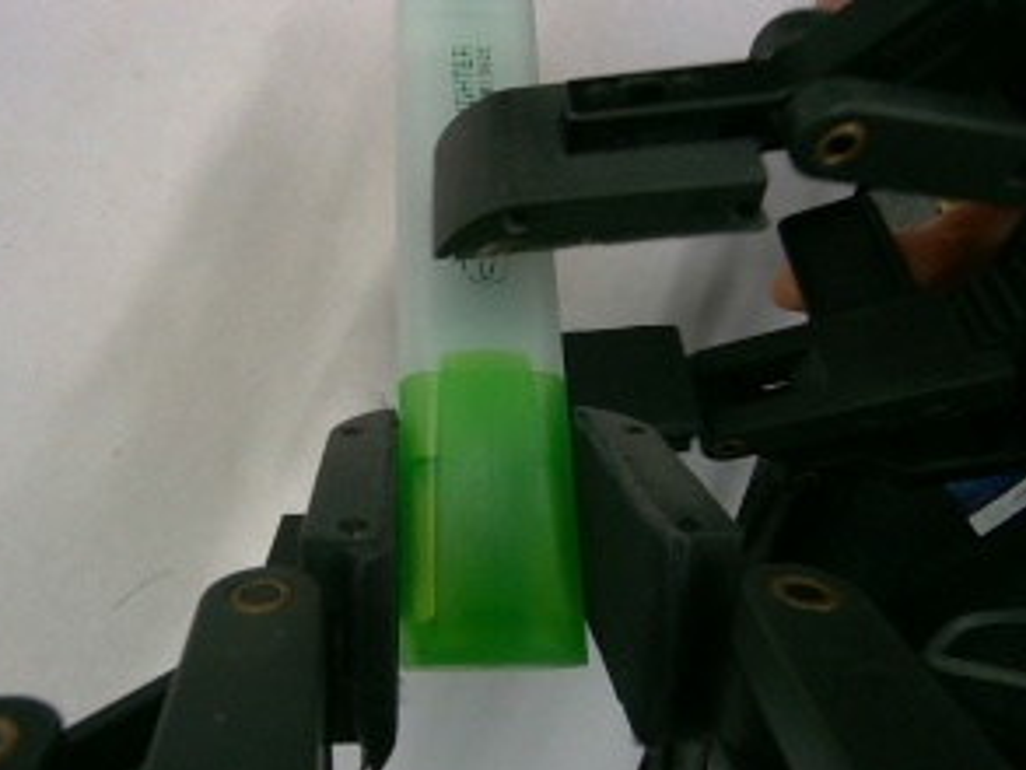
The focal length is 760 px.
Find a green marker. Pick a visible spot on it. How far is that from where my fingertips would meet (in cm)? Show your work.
Where the fingertips would meet: pixel (488, 471), depth ≈ 11.4 cm
Green marker: pixel (491, 593), depth ≈ 8.4 cm
Ahead = object depth − fingertip depth = 8.4 − 11.4 = -3.0 cm
Right of the fingertips ≈ -0.2 cm
Down from the fingertips ≈ 1.2 cm
Total distance = √(ahead² + right² + down²) = √((-3.0)² + (-0.2)² + 1.2²) = 3.2 cm
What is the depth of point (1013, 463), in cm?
13.6
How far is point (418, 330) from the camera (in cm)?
9.3
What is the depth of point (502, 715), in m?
0.179
